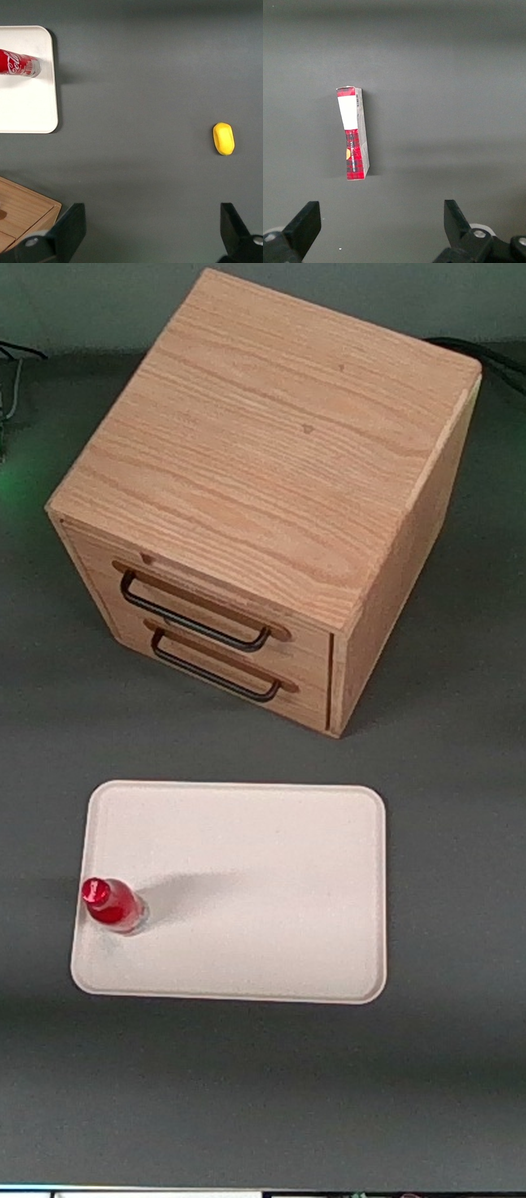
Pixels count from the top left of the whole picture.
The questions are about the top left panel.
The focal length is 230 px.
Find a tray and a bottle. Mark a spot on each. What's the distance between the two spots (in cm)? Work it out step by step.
Tray: at (13, 104), depth ≈ 59.2 cm
Bottle: at (7, 63), depth ≈ 46.3 cm
Offset in the image plane ≈ 10.3 cm
Depth offset = 59.2 - 46.3 = 12.9 cm
Total distance = √(offset in the image plane² + depth offset²) = √(10.3² + 12.9²) = 16.5 cm
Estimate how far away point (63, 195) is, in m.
0.63
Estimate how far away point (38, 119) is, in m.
0.60
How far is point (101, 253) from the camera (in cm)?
65.4
